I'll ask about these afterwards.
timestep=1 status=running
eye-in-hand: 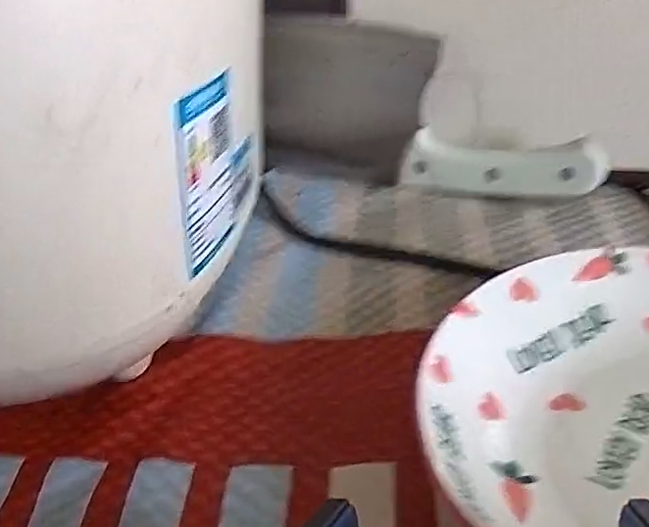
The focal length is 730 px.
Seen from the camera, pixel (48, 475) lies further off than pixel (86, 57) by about three centimetres.
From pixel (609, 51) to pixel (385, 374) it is twenty-four centimetres.
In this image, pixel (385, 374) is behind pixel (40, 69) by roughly eight centimetres.
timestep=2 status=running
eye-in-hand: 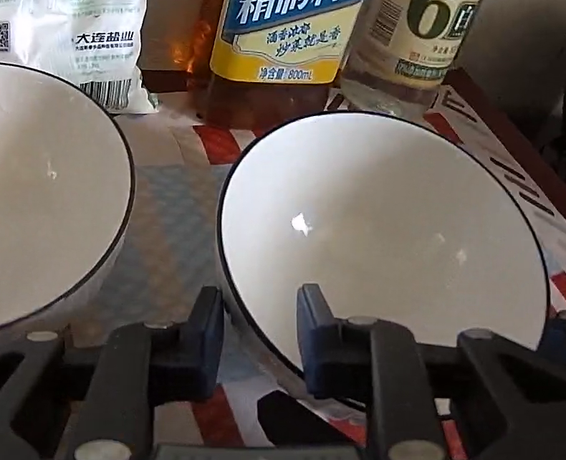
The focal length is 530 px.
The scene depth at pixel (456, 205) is twenty centimetres.
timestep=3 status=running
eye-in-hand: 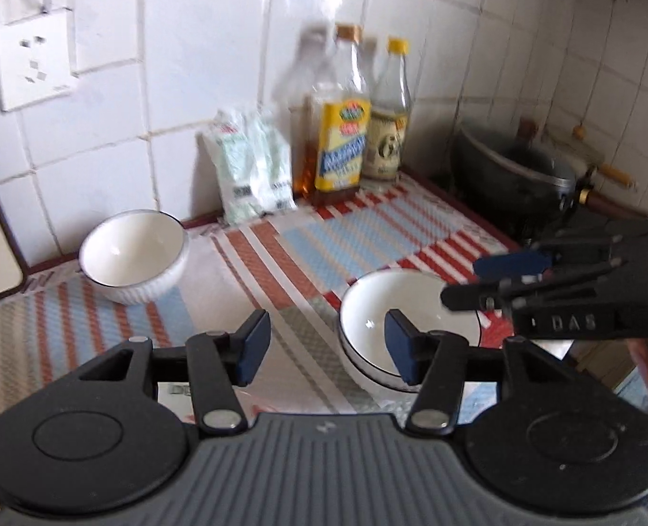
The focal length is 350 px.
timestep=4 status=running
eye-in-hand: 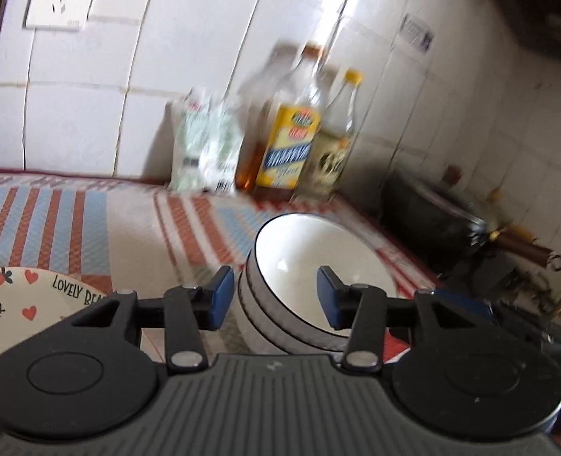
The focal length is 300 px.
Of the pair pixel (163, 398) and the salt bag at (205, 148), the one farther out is the salt bag at (205, 148).
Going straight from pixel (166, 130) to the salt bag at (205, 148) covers seven centimetres.
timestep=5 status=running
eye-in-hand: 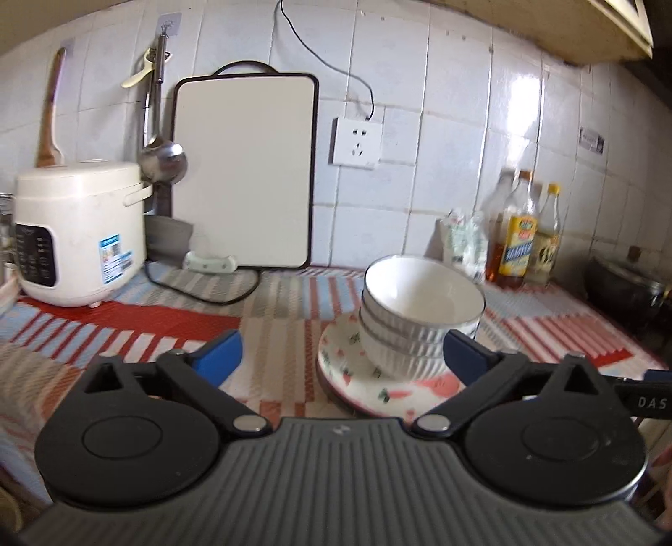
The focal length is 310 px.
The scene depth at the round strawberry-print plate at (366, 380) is thirty centimetres.
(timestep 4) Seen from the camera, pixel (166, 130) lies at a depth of forty centimetres.
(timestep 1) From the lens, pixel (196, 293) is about twenty-seven centimetres away.
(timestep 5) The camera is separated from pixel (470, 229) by sixty-three centimetres.
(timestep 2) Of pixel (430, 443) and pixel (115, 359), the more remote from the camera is pixel (115, 359).
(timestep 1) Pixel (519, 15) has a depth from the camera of thirty-nine centimetres.
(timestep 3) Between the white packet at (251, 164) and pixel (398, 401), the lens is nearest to pixel (398, 401).
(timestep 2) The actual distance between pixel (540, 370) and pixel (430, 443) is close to three centimetres.
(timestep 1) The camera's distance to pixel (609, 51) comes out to thirty-nine centimetres.
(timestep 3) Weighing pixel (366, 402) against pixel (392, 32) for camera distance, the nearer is pixel (366, 402).
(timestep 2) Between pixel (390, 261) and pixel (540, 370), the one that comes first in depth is pixel (540, 370).
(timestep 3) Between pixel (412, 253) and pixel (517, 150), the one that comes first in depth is pixel (412, 253).
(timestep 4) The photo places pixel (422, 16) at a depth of forty-eight centimetres.
